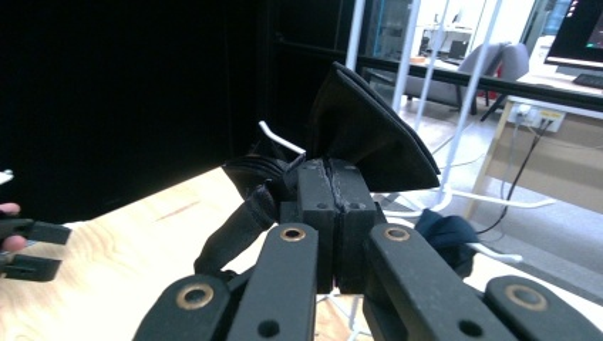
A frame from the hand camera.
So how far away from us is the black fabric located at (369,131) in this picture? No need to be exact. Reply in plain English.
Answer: It's about 110 millimetres away.
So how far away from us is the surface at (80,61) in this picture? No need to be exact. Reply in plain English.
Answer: It's about 886 millimetres away.
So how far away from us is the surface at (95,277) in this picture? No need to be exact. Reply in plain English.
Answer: It's about 380 millimetres away.
